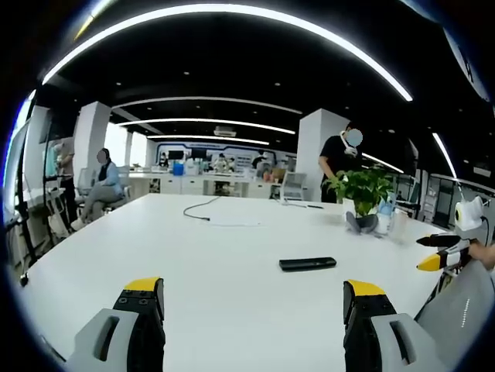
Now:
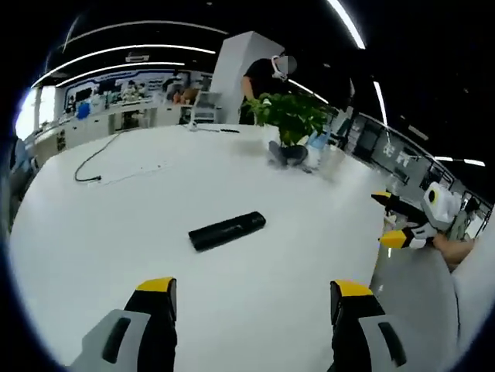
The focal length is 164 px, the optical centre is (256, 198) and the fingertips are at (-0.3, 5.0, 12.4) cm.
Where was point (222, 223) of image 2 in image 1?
[305, 259]
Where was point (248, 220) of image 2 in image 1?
[324, 261]
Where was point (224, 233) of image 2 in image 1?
[305, 265]
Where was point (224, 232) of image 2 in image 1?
[305, 265]
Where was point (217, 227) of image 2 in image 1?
[301, 261]
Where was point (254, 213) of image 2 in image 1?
[328, 258]
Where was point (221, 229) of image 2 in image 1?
[303, 262]
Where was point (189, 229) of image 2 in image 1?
[280, 259]
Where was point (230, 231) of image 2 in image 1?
[310, 264]
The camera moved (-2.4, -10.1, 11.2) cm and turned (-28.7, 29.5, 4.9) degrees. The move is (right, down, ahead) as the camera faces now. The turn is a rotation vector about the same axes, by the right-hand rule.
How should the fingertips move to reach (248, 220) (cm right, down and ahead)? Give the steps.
Same point in image 1: (324, 261)
Lens distortion: too large to triangulate
Depth ≈ 31.9 cm
Right of the camera = (x − centre x) × depth ÷ focal length = (248 − 256) × 31.9 ÷ 164 = -1.6 cm
Down from the camera = (y − centre y) × depth ÷ focal length = (220 − 198) × 31.9 ÷ 164 = 4.3 cm
From the fingertips = (right, down, depth) − fingertips = (-1.6, 4.3, 31.9) − (-0.3, 5.0, 12.4) = (-1.3, -0.7, 19.5) cm
If I closed now, would that point be between the fingertips? no
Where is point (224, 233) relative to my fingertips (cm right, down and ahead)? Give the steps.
Same point in image 1: (305, 265)
Lens distortion: too large to triangulate
Depth ≈ 28.0 cm
Right of the camera ≈ -5.6 cm
Down from the camera ≈ 6.1 cm
From the fingertips = (right, down, depth) − fingertips = (-5.6, 6.1, 28.0) − (-0.3, 5.0, 12.4) = (-5.3, 1.1, 15.6) cm
If I closed now, would that point be between the fingertips? no
